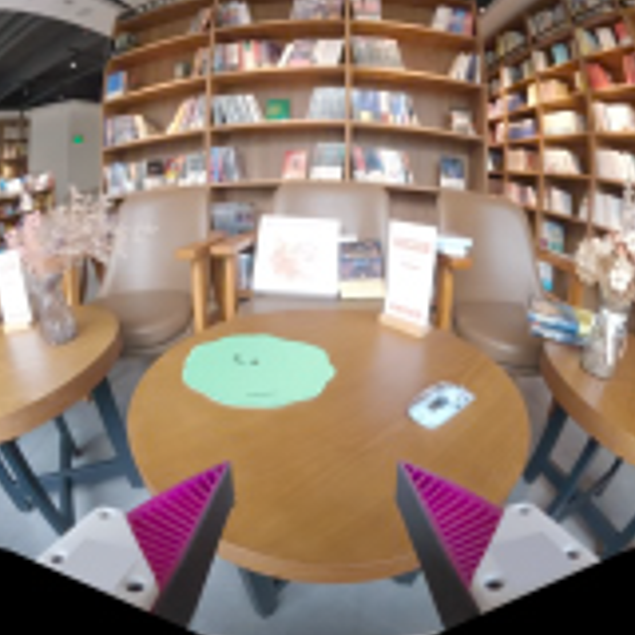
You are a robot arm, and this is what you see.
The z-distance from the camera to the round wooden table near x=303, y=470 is 13.9 in.
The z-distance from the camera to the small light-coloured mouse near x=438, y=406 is 17.6 in.
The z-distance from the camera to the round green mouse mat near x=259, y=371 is 21.5 in.
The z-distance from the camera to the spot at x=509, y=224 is 49.0 in.
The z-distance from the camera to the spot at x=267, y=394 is 19.1 in.
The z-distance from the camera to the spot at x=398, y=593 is 23.5 in.
